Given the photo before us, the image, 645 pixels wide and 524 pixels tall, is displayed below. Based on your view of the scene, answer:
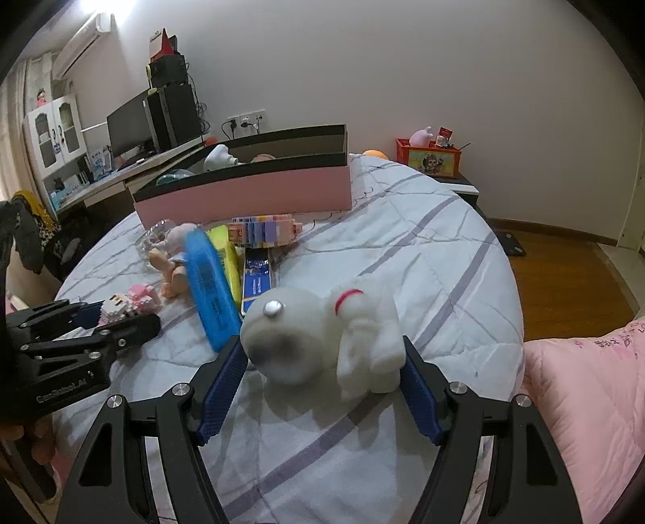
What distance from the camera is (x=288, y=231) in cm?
18.4

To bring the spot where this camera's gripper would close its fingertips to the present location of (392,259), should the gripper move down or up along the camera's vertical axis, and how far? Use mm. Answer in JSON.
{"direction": "up", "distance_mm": 48}

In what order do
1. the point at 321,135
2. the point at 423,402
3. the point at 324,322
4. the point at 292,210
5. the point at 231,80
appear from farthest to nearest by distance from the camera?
the point at 231,80
the point at 321,135
the point at 292,210
the point at 324,322
the point at 423,402

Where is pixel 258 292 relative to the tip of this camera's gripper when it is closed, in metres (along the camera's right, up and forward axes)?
(-0.037, 0.027, 0.019)

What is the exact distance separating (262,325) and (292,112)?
1.425 meters

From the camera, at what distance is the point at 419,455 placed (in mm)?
76

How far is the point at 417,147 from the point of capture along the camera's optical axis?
1.028 metres

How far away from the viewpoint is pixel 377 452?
0.264ft

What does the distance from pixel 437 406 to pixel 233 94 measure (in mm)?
1599

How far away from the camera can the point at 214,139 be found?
1213 mm

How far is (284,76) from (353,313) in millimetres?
1452

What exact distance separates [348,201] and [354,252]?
7.6cm

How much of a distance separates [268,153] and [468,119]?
1318mm

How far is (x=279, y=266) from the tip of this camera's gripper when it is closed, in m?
0.075

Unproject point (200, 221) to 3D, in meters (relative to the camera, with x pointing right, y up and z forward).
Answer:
(-0.138, 0.064, 0.267)

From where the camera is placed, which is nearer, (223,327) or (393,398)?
(393,398)

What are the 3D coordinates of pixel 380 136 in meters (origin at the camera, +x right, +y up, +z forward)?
(0.353, 0.783, 1.199)

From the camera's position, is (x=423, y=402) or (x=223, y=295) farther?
(x=223, y=295)

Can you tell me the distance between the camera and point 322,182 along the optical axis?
22.6cm

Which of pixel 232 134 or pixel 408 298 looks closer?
pixel 408 298

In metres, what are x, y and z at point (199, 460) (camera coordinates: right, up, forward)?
(-0.030, -0.047, 0.045)

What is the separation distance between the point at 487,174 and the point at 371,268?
160.5cm

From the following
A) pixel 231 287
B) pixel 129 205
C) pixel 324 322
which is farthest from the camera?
pixel 129 205

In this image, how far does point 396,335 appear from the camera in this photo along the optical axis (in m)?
0.085

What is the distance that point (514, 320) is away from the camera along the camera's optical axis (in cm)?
11.8

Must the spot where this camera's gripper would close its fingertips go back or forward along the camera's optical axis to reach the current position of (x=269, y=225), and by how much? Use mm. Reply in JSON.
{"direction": "forward", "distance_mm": 43}

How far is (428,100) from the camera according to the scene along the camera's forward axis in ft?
3.306
